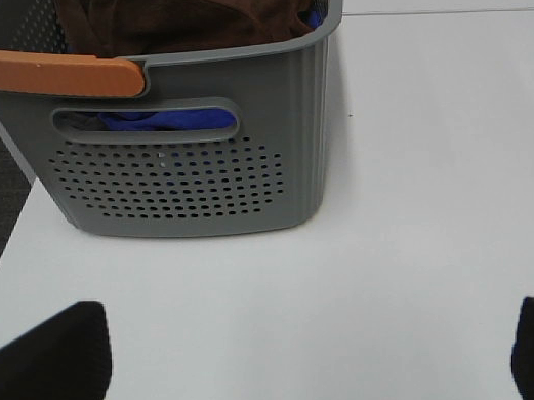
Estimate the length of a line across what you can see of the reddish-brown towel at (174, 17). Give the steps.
Real size: about 23.1 cm
Edge pixels: (58, 17), (300, 17)
Apparent size = 300 - 58 = 242 px
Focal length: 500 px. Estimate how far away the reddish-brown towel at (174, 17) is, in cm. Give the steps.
Depth = focal length * real size / apparent size = 500 * 23.1 / 242 = 47.7 cm
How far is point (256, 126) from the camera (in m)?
0.347
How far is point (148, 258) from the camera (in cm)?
43.6
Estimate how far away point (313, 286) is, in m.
0.415
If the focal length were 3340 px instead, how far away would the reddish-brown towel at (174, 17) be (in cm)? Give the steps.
Depth = focal length * real size / apparent size = 3340 * 23.1 / 242 = 318.8 cm
